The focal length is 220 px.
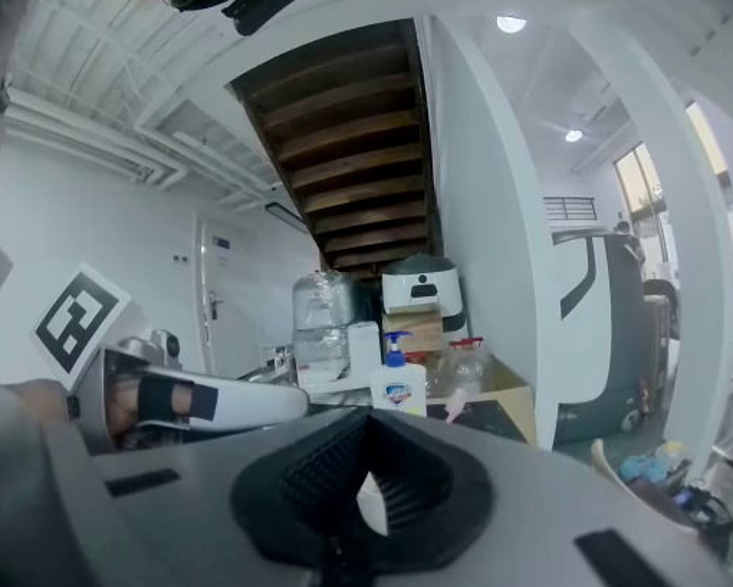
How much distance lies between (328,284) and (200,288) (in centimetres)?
170.0

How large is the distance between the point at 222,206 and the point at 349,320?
242.7cm

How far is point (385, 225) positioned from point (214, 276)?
2.098 m

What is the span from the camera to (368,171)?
1.730 meters

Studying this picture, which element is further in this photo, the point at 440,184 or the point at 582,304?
the point at 440,184

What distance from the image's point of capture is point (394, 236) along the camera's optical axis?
7.428 feet

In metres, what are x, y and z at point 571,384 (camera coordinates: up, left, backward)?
(-0.414, -0.942, -0.708)

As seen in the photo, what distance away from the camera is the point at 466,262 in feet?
4.554

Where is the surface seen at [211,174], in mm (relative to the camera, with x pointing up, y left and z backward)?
(1337, 1738, -2011)

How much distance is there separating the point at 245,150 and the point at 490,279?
2618mm

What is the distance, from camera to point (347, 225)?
2.157 meters

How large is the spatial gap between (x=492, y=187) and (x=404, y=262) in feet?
2.290

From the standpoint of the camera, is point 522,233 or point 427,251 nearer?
point 522,233

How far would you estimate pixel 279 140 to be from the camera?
153.8 cm

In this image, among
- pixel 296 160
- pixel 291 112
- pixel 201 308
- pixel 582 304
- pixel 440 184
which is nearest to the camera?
pixel 582 304

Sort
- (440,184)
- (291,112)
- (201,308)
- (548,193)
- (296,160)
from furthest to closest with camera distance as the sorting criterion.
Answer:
1. (548,193)
2. (201,308)
3. (440,184)
4. (296,160)
5. (291,112)

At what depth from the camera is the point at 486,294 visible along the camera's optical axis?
1.035 meters

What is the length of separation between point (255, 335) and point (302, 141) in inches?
97.56

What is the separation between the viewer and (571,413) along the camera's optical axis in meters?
0.683

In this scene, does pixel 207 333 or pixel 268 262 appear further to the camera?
pixel 268 262

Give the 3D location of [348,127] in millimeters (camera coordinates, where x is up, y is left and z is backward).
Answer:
(1286, 153, -1463)

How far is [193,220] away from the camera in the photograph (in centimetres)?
209.8

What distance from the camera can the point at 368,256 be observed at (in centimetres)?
253.7
